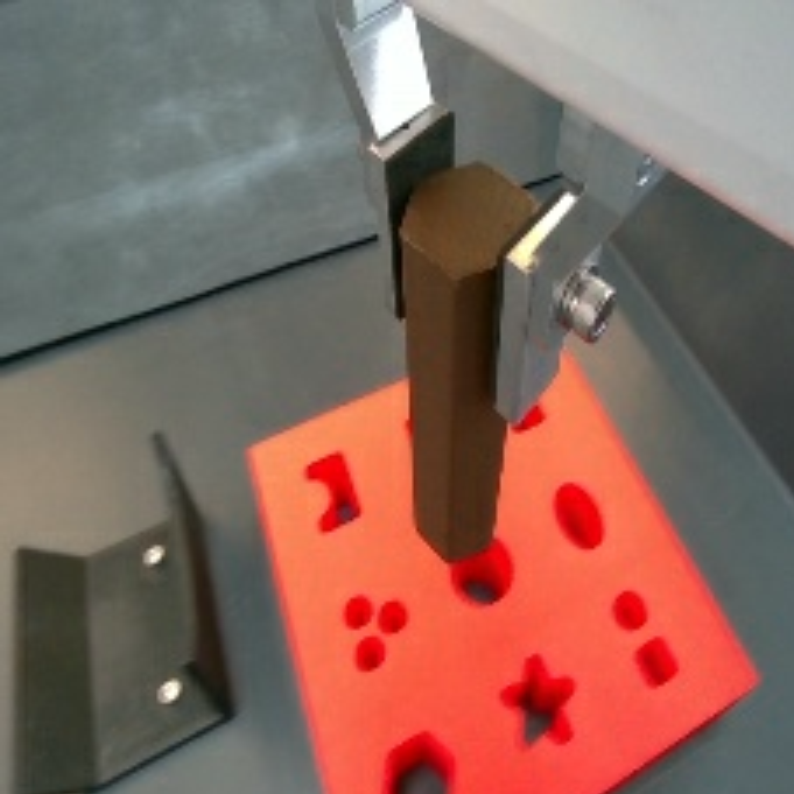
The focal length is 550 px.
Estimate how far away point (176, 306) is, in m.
0.482
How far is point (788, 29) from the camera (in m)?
0.057
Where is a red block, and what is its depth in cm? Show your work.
Location: (519, 683)
Opposite edges: (305, 698), (653, 497)
Size in the image = √((653 - 305)² + (698 - 497)²) = 402 px
Actual size ≈ 22.7 cm
Depth = focal length · actual size / size in the image = 550 · 22.7 / 402 = 31.1 cm
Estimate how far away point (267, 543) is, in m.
0.381
